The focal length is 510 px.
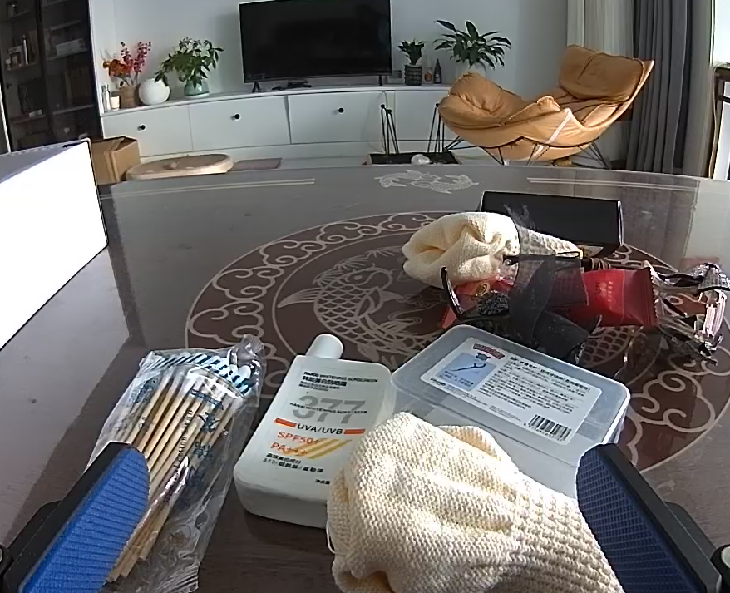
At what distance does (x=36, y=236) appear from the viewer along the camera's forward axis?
0.319m

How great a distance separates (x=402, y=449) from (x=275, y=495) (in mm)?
58

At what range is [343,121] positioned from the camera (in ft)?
9.073

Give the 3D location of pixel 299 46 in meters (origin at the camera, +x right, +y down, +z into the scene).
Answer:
(-0.376, -1.452, 2.720)

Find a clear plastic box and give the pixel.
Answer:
(514, 390)

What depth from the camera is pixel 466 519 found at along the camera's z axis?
12.8 centimetres

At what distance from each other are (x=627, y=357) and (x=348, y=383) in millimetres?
161

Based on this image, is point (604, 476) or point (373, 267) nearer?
point (604, 476)

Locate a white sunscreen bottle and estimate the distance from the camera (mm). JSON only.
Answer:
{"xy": [306, 430], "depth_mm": 202}

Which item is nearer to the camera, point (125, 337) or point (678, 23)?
point (125, 337)

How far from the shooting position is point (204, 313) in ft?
1.048

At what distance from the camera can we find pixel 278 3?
2.599 m

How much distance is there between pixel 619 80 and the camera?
6.079ft

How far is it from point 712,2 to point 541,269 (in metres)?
2.633

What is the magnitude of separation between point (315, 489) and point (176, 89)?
10.318 ft

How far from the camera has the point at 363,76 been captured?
284.1 centimetres

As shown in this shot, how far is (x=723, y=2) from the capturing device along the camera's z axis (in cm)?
174.8

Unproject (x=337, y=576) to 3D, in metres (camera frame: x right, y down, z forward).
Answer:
(-0.008, 0.081, 0.133)

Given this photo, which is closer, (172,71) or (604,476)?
(604,476)

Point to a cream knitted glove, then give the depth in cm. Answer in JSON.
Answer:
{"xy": [471, 530], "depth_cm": 12.6}
